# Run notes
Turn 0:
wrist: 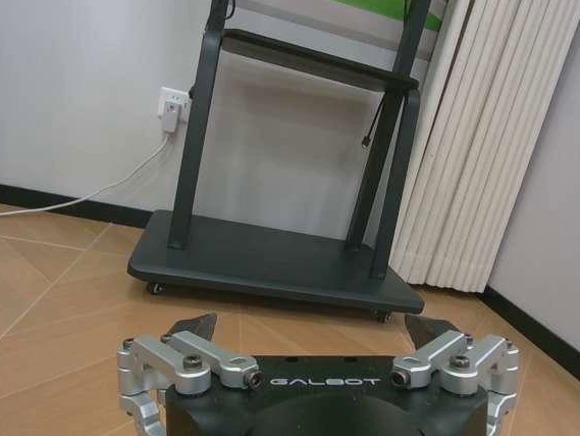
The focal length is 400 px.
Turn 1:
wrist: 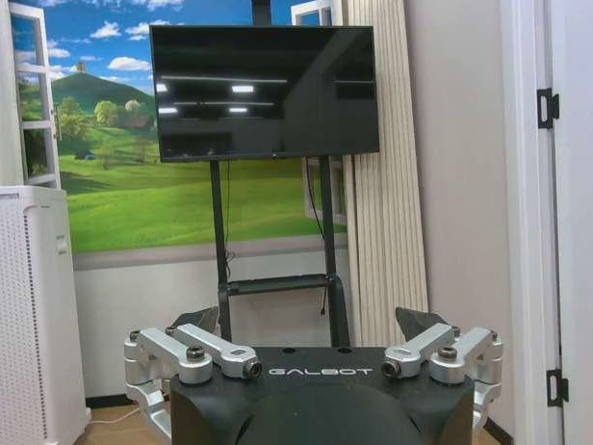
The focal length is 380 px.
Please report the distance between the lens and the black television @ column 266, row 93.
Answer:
Around 64.7 in.
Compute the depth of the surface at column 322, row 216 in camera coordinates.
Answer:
Around 72.5 in.
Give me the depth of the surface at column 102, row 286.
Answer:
Around 71.4 in.
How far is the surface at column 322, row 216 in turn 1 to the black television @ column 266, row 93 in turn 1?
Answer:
Around 24.7 in.
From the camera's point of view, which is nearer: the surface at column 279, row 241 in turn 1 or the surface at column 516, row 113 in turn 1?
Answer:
The surface at column 516, row 113 in turn 1.
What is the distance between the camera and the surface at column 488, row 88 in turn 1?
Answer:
Around 54.2 in.
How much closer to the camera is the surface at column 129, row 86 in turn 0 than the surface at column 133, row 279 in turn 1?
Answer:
26.6 in.
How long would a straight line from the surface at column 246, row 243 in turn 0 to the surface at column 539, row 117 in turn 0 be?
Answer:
Around 37.2 in.
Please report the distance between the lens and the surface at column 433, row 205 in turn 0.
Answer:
Around 48.1 in.
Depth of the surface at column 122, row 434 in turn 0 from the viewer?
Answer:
Around 20.6 in.
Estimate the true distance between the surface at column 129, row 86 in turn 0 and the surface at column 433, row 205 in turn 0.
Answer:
Around 38.1 in.
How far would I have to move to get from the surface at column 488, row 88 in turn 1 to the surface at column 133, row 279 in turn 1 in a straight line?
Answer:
Around 68.7 in.
